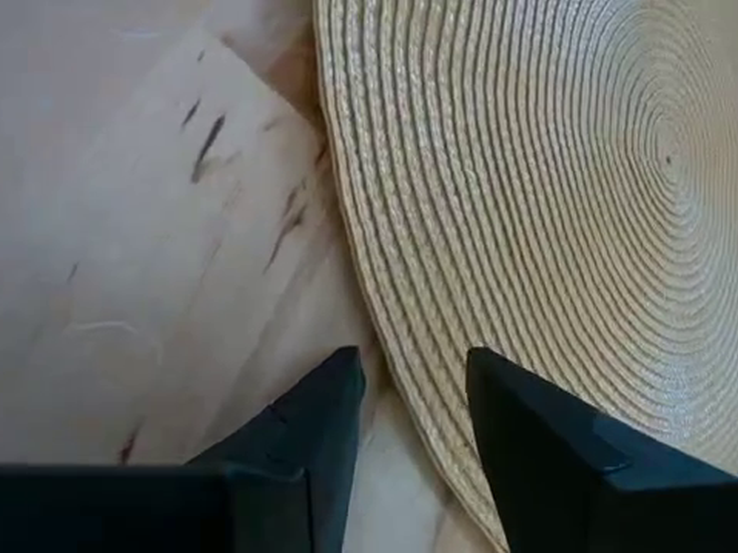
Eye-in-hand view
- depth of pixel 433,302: 0.117 m
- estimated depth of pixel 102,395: 0.072 m
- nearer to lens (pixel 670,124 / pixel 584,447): Pixel 584,447
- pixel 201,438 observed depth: 0.081 m
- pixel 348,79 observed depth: 0.106 m
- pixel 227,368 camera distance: 0.085 m
